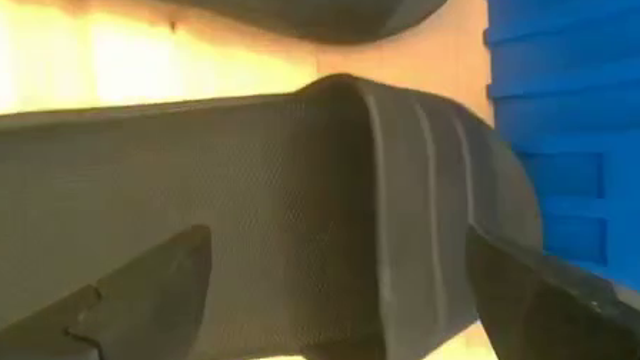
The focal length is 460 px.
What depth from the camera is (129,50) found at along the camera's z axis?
0.17m

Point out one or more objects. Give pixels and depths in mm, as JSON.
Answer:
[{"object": "bin wall", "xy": [622, 99], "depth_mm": 212}, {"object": "strap", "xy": [422, 269], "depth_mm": 161}]

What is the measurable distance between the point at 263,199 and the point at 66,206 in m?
0.07

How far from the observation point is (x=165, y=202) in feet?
0.51

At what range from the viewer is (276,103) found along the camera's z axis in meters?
0.17

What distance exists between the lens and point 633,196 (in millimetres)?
208

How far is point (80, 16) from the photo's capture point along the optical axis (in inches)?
6.21

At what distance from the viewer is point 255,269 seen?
0.17 meters

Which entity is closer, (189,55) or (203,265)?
(203,265)

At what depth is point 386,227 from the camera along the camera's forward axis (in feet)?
0.49

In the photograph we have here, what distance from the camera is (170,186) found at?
0.512 ft

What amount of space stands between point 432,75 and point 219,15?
0.12 metres

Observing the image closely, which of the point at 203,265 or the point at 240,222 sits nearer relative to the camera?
the point at 203,265

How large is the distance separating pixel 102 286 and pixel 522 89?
0.804 ft

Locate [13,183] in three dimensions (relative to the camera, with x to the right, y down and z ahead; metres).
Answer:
(-0.092, 0.001, 0.134)

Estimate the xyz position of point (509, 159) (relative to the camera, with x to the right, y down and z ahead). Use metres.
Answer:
(0.090, -0.010, 0.221)

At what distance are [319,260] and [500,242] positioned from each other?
90 mm
